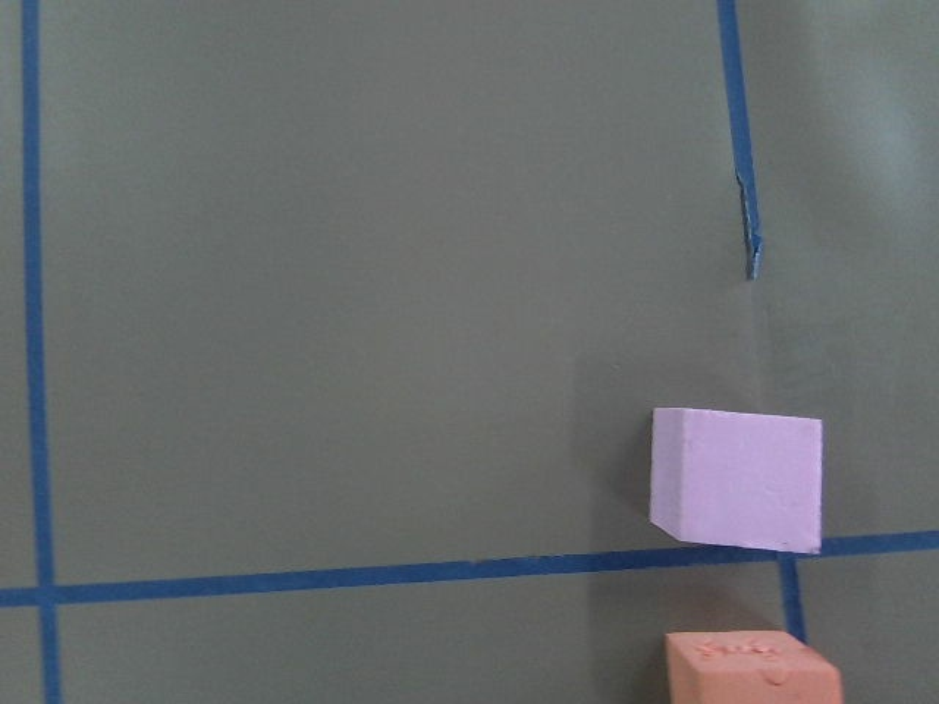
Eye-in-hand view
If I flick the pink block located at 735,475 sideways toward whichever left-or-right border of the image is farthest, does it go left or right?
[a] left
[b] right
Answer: a
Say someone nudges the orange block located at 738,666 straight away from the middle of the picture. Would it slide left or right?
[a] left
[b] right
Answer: b
